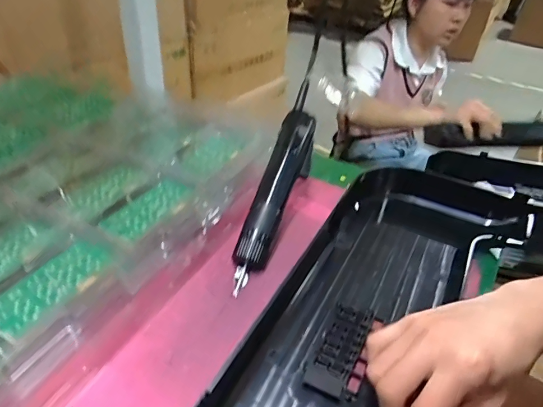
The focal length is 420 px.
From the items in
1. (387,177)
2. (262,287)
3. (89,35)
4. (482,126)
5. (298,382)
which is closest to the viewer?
(298,382)

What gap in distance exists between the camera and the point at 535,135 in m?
0.74

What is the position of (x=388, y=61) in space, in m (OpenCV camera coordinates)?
(0.324, -0.392, 1.170)

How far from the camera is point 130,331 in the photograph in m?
0.34

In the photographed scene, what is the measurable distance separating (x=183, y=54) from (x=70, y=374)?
1197 millimetres

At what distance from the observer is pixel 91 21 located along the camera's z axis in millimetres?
991

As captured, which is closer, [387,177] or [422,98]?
[387,177]

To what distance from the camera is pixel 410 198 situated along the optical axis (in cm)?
51.6

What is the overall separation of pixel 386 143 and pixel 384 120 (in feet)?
1.06

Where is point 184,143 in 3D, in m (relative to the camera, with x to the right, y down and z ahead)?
(-0.107, -0.074, 0.525)

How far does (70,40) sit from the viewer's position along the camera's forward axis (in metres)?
1.00

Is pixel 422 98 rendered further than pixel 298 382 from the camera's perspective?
Yes

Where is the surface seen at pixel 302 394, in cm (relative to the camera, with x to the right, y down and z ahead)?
(2.3, 14.1, 31.1)

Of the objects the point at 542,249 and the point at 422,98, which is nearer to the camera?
the point at 542,249

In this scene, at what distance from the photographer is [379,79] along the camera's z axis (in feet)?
3.70

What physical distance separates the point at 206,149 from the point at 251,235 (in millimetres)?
146

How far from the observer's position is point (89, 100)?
0.60 m

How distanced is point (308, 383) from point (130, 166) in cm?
29.7

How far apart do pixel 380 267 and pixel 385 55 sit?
88.0cm

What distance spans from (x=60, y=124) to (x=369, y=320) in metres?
0.44

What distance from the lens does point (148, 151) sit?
1.624 ft

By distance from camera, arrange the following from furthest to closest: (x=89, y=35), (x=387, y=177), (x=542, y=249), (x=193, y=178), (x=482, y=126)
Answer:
1. (x=89, y=35)
2. (x=482, y=126)
3. (x=542, y=249)
4. (x=387, y=177)
5. (x=193, y=178)

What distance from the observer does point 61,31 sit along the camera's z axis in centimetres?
98.8
